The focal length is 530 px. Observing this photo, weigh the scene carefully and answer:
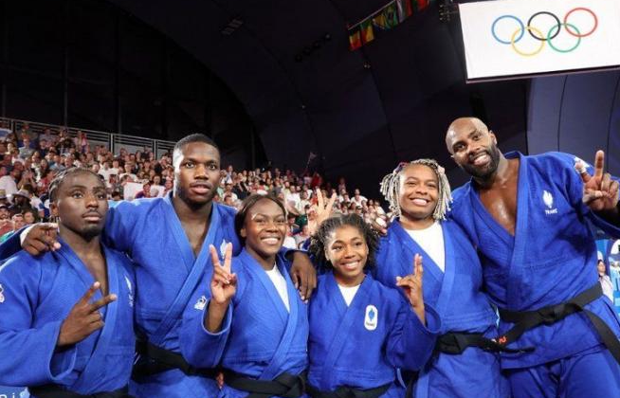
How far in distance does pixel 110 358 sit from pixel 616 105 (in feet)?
47.5

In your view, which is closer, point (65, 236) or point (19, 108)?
point (65, 236)

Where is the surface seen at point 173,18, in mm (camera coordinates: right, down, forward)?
(-3855, -5086, 15027)

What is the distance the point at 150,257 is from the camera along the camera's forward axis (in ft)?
7.50

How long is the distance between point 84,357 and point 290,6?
512 inches

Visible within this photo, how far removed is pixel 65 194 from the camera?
6.92 feet

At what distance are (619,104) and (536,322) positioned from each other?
13345mm

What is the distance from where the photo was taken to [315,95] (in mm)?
15366

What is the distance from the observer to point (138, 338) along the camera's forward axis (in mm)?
2266

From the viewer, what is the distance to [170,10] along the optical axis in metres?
14.7

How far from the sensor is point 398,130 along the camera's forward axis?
14.3m

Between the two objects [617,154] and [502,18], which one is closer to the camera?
[502,18]

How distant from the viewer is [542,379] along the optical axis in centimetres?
228

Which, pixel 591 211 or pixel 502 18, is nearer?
pixel 591 211

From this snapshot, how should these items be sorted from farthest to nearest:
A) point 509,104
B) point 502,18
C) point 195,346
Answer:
point 509,104, point 502,18, point 195,346

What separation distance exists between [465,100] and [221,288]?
12.3m

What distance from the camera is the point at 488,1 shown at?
413 inches

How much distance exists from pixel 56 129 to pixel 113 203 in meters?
12.2

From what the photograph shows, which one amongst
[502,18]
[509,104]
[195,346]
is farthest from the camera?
[509,104]

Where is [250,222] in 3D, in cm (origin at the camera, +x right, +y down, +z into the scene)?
(-27, 11, 243)

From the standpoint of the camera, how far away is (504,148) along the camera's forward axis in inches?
510

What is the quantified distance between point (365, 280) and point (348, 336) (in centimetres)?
29

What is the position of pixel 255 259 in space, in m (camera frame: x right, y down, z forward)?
(-0.24, 0.27, 2.40)
